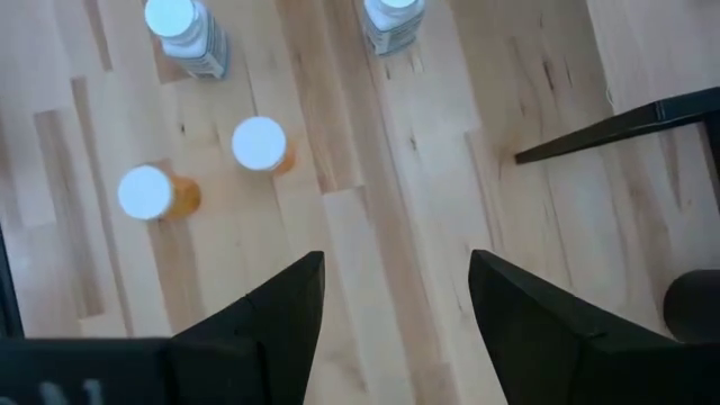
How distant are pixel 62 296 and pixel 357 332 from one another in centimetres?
29.7

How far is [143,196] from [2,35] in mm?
254

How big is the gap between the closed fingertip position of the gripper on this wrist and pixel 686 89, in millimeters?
243

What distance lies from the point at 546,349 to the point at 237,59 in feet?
1.267

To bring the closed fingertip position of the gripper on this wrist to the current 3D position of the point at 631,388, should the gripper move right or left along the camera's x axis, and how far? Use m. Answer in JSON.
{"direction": "right", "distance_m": 0.026}

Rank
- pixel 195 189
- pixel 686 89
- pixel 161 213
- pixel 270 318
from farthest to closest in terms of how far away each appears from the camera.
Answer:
pixel 195 189
pixel 161 213
pixel 686 89
pixel 270 318

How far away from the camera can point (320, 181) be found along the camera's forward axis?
0.368 meters

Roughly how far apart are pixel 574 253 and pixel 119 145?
1.560 feet

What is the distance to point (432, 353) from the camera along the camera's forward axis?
36.6cm

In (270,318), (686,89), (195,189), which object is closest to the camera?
(270,318)

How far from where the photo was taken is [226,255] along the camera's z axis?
365 millimetres

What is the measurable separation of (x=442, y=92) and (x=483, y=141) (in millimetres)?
65

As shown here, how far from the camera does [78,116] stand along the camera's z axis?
365 mm

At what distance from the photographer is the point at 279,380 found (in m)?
0.068

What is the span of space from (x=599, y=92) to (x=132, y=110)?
18.91 inches

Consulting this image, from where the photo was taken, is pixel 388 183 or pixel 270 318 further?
pixel 388 183

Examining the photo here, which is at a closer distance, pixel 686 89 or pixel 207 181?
pixel 686 89

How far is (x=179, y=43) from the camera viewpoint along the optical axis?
0.296 m

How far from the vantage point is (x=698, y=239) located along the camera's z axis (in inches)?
14.70

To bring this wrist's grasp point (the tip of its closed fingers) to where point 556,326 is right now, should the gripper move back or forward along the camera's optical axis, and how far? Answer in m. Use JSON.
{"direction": "back", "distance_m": 0.044}

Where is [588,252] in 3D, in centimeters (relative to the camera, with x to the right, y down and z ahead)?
(23.0, 4.8, 37.1)

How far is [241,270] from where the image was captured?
36.5cm

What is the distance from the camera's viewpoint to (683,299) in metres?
0.346

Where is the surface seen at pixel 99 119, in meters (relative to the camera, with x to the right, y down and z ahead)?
(-0.269, -0.087, 0.366)

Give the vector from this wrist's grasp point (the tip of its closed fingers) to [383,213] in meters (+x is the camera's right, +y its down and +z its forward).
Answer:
(0.008, -0.011, 0.260)

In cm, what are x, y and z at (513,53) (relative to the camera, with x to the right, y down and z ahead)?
(15.5, -15.8, 37.5)
